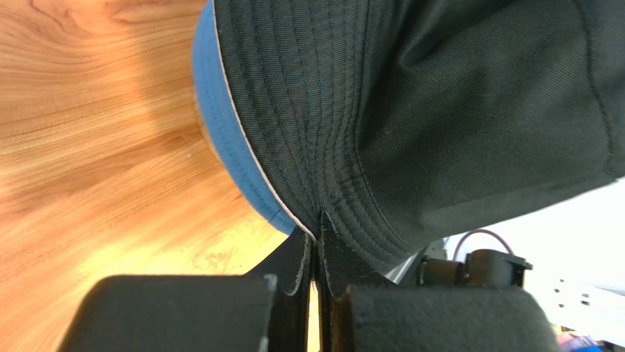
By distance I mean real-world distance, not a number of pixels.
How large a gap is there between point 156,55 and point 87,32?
1.72 inches

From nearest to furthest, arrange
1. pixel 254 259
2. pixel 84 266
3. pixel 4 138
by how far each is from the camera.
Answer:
pixel 4 138, pixel 84 266, pixel 254 259

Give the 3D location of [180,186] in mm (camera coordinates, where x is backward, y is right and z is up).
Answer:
(-247, -106, -5)

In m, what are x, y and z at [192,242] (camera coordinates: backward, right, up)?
(-0.252, -0.099, -0.051)

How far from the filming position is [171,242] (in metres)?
0.239

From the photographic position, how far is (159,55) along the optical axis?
0.239 metres

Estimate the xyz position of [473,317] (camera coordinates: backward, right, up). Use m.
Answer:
(-0.031, 0.016, -0.014)

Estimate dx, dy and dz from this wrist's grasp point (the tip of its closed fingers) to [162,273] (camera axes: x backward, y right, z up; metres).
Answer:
(-0.085, -0.114, -0.051)

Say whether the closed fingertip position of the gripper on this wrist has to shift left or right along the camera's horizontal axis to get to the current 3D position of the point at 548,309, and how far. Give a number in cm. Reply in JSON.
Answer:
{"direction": "right", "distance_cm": 28.9}

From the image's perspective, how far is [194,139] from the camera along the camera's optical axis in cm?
25.7

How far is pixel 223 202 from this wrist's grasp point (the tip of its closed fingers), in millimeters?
148

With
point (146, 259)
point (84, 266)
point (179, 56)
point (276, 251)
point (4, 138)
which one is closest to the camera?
point (276, 251)

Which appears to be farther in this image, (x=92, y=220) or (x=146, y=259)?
(x=146, y=259)

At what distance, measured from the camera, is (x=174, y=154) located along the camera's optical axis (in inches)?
9.62

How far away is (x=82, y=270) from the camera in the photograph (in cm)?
19.8

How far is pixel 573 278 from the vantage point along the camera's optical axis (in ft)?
1.362

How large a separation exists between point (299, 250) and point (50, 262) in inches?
7.04

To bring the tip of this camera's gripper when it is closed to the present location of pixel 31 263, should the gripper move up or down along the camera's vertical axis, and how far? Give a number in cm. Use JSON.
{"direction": "down", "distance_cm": 3.0}

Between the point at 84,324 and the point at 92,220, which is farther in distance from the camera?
the point at 92,220

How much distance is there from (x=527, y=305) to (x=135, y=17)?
11.07 inches

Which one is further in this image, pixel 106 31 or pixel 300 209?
pixel 106 31

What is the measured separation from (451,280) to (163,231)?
1.344ft

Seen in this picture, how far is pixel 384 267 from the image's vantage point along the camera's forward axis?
182mm

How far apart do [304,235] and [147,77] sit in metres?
0.195

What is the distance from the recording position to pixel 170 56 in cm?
24.5

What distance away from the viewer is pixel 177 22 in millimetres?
251

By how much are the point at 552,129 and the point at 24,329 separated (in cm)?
29.2
